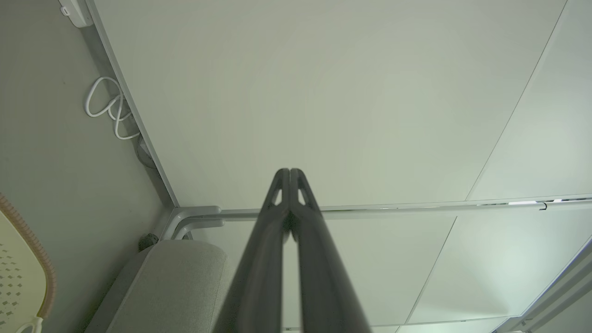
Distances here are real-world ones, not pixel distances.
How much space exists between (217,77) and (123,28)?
10.07 inches

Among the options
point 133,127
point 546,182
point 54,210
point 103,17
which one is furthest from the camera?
point 546,182

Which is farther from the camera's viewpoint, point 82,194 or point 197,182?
point 197,182

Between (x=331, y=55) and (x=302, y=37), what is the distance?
91 mm

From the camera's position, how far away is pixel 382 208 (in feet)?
3.06

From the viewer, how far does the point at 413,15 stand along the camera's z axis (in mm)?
560

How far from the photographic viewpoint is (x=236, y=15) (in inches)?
21.88

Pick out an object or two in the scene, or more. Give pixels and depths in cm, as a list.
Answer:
- wall panel (324, 92): 66.8 cm

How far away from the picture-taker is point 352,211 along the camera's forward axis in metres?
0.94

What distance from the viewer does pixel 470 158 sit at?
80.3 cm

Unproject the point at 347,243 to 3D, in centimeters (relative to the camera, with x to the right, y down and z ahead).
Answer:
(23.8, 38.7, 104.5)

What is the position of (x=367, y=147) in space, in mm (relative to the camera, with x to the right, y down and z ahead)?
(245, -41, 774)

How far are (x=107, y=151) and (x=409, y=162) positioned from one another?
98.0cm

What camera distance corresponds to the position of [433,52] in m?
0.61

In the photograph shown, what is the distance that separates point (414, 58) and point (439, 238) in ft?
2.72

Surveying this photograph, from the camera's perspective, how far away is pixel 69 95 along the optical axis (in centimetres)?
54.5

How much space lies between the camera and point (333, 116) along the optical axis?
71.0cm

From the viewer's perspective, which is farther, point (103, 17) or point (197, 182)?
point (197, 182)
